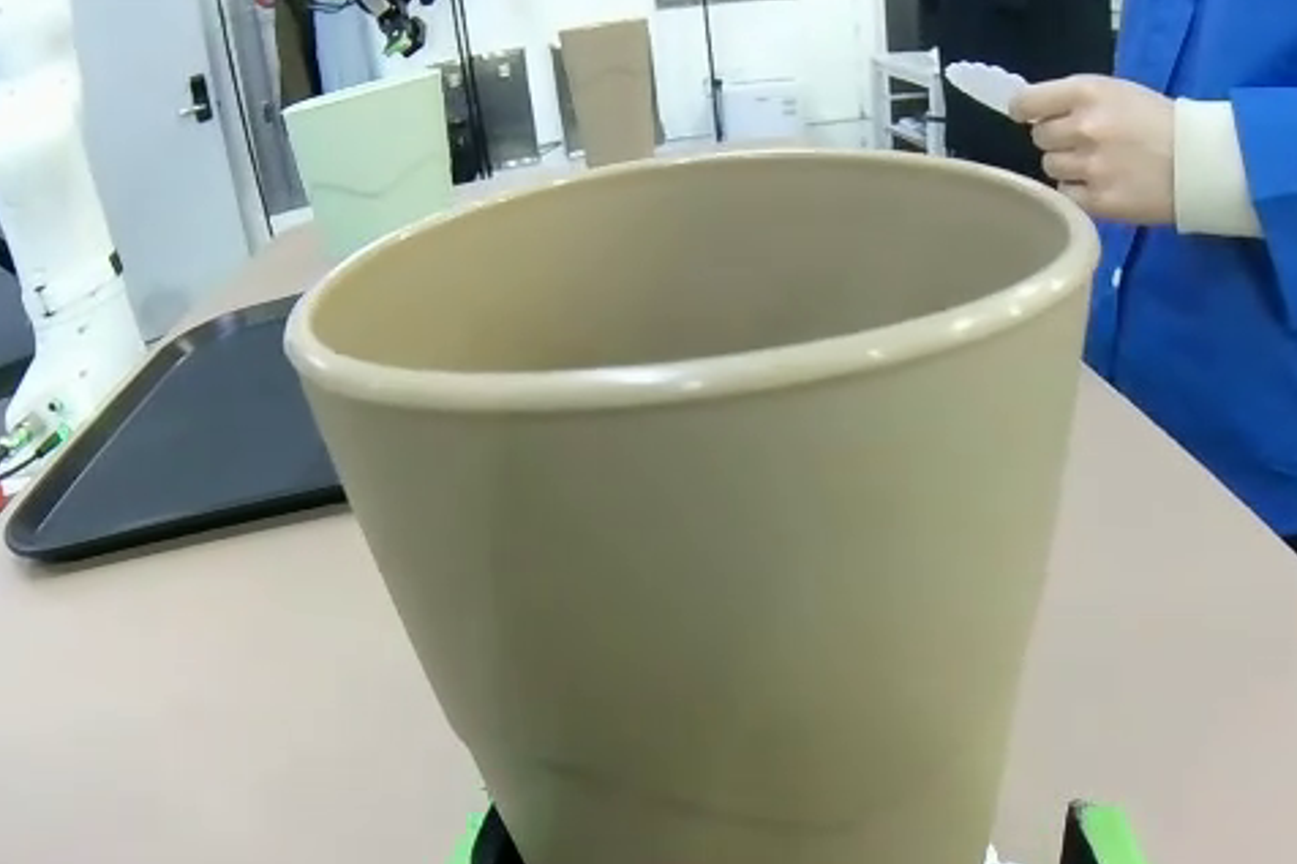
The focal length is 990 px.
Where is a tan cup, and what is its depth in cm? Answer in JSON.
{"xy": [696, 434], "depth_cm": 6.9}
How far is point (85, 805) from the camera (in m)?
0.251
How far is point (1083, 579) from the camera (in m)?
0.311
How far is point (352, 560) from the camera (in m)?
0.357
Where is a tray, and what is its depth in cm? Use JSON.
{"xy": [205, 445], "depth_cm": 46.7}
